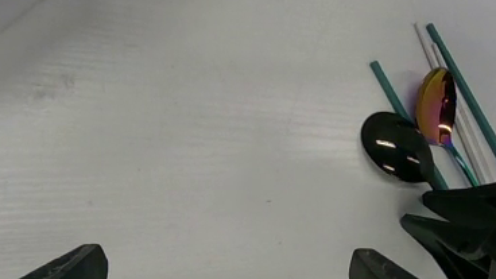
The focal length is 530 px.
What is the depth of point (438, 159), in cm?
36.0
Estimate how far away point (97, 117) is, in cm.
27.3
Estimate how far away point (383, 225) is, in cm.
34.5
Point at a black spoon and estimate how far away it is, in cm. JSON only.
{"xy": [396, 148], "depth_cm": 33.1}
